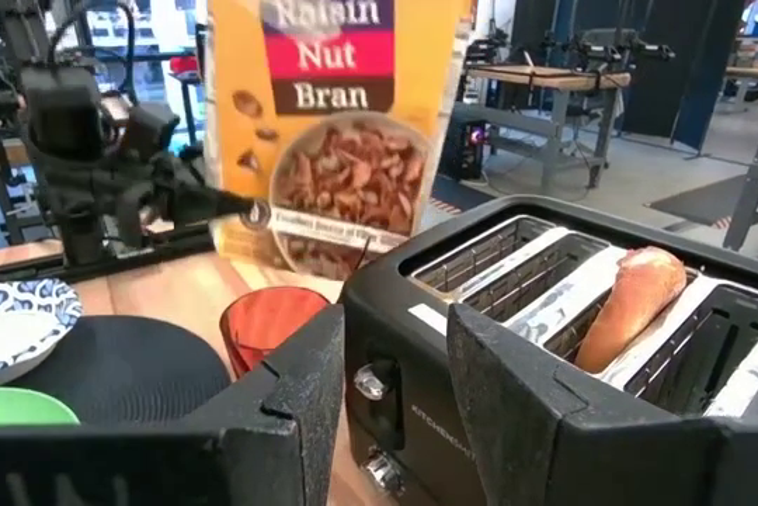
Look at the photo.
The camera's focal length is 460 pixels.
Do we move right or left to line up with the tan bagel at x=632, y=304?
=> Right
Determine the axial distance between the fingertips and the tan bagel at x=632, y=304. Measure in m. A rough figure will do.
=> 0.13 m
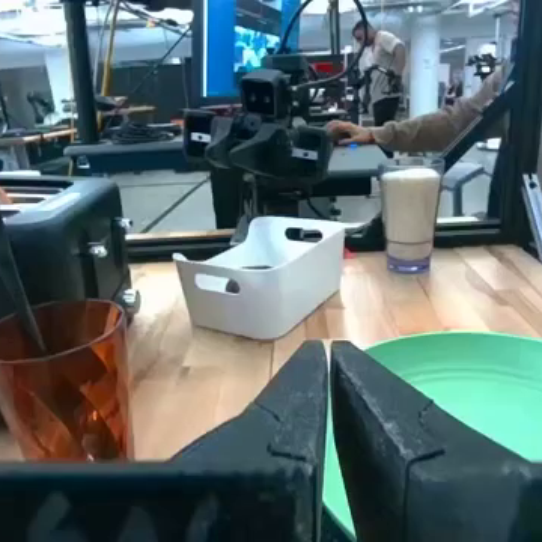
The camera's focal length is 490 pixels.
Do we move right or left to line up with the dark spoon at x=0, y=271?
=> Left
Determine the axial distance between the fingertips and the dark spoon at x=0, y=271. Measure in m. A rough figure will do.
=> 0.21 m
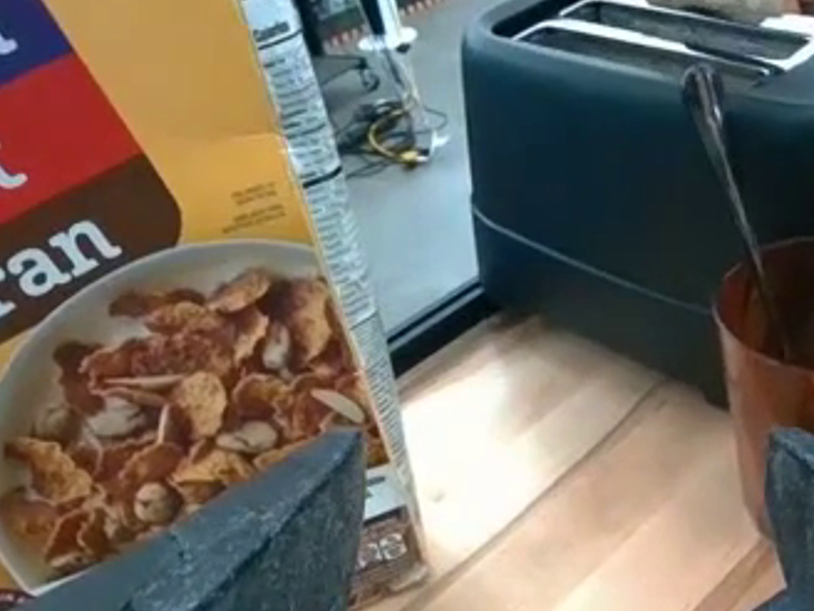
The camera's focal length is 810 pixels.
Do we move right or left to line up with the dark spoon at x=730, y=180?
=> Right
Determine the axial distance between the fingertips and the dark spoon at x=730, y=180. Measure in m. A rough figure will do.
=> 0.23 m
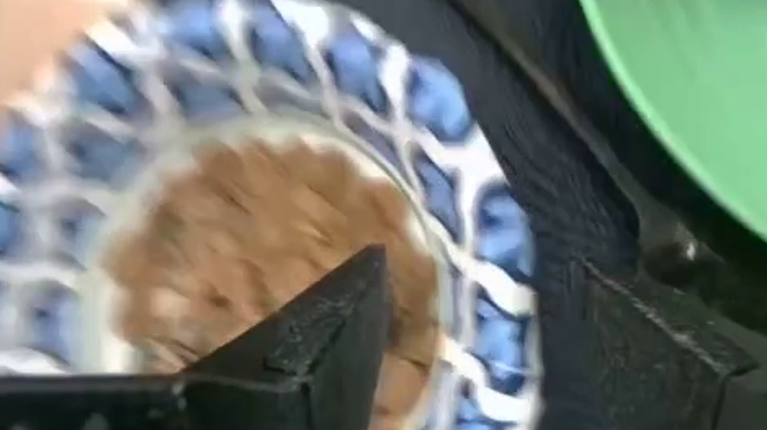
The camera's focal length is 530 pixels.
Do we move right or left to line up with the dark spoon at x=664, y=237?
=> Right
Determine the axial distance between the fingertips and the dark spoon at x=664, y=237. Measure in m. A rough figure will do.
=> 0.04 m
